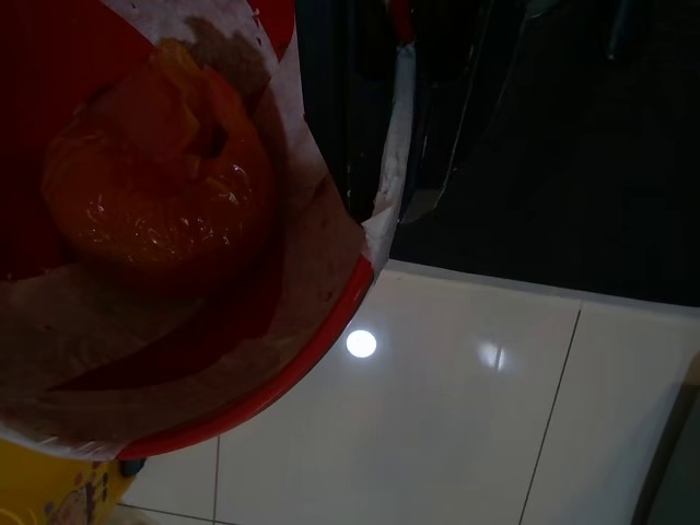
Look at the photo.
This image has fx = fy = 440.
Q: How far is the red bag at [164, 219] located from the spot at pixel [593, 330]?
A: 75.6 centimeters
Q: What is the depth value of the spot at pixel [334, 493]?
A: 85.5 centimeters
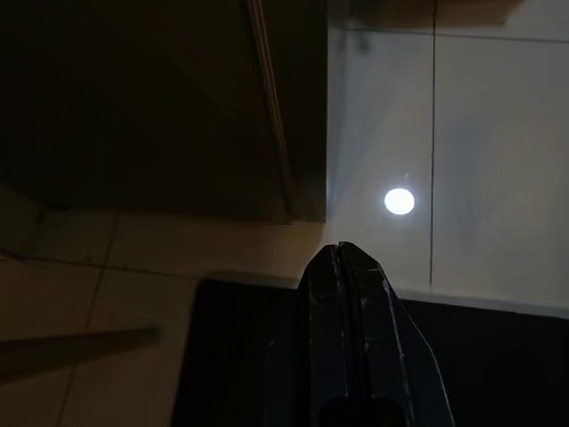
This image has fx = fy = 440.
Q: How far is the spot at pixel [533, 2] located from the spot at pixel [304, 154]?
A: 79.3 centimeters
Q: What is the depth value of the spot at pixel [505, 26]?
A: 94.5 centimeters
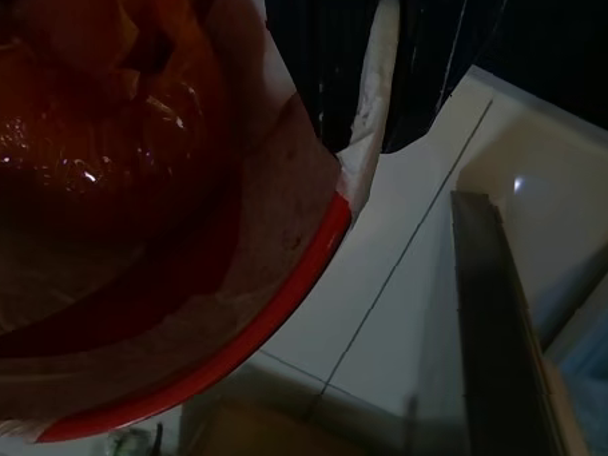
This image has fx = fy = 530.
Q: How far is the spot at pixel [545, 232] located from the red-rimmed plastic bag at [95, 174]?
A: 73.6 centimeters
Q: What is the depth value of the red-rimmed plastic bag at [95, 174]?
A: 19.9 centimeters
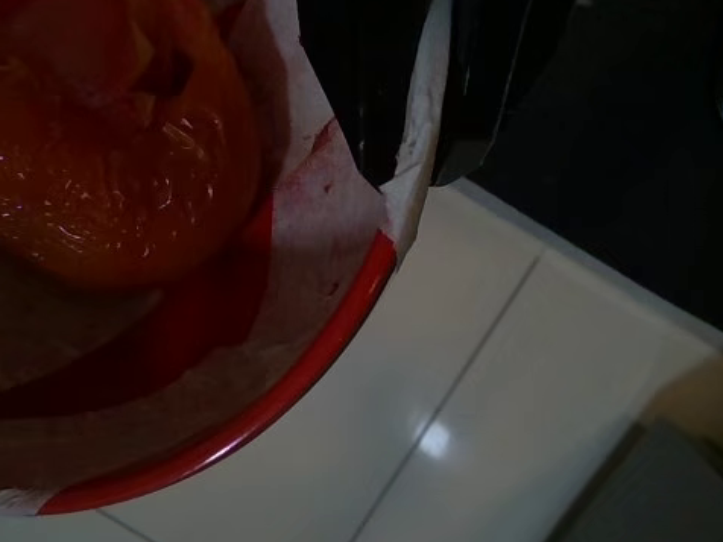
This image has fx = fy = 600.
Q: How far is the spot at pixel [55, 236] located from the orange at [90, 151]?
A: 2.4 centimeters
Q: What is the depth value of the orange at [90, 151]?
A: 15.3 centimeters
